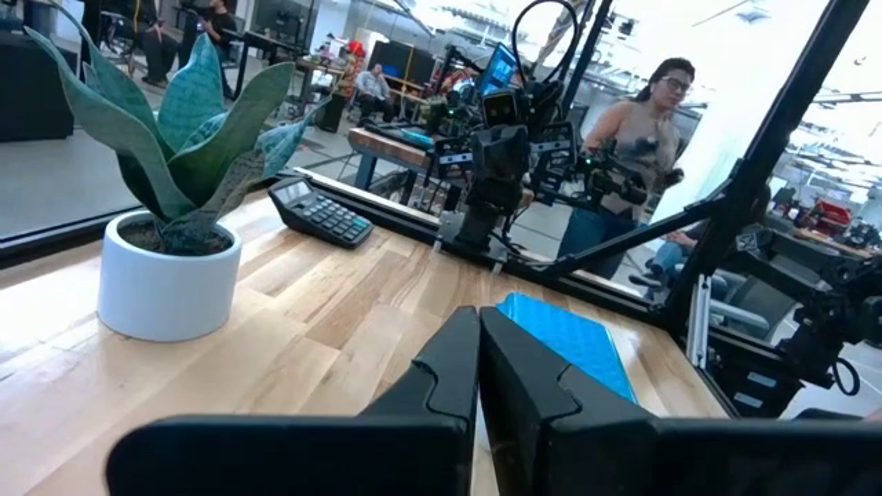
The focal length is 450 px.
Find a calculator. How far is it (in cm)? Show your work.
Pixel: (313, 214)
Endpoints: (272, 186), (359, 244)
Apparent span = √((359 - 272)² + (244 - 186)²) = 105 px
Real span ≈ 15.6 cm
Depth = focal length · real span / apparent span = 450 · 15.6 / 105 = 66.9 cm
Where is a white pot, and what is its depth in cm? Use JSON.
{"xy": [163, 291], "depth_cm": 33.4}
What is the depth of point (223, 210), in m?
0.35
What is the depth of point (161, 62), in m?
4.15
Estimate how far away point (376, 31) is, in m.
4.59
